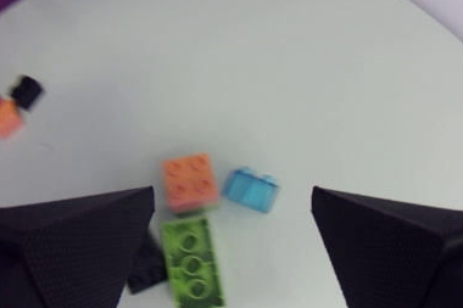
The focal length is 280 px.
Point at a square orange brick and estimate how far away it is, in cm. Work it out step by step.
Location: (189, 177)
Edge pixels: (165, 187), (214, 178)
Apparent size = sqrt((214 - 165)**2 + (187 - 178)**2) = 50 px
Physical size ~ 3.2 cm
Distance from the camera = focal length * physical size / apparent size = 280 * 3.2 / 50 = 17.9 cm
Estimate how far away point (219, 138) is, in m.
0.23
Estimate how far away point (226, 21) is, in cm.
31.9
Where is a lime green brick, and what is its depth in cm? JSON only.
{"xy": [189, 251], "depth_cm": 16.3}
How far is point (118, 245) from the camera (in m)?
0.08
